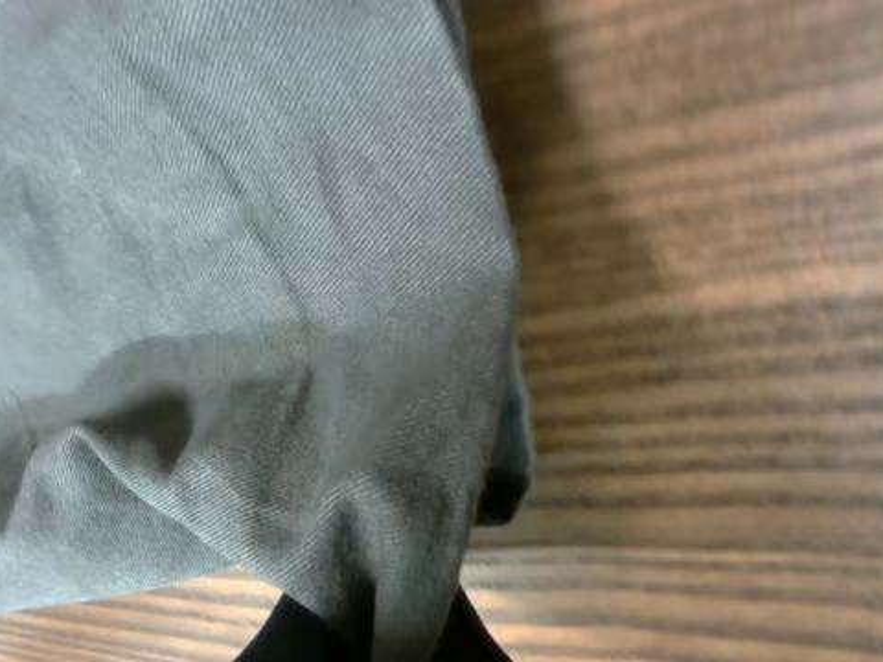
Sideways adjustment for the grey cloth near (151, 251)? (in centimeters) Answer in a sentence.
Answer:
For the fingers to line up with the grey cloth, the hand should shift 4.1 cm to the left.
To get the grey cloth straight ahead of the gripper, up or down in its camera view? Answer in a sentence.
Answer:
From the wrist cam's viewpoint, getting the tool on the grey cloth means going up.
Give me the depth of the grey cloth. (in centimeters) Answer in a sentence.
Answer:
In camera coordinates, the grey cloth has a depth of 11.2 cm.
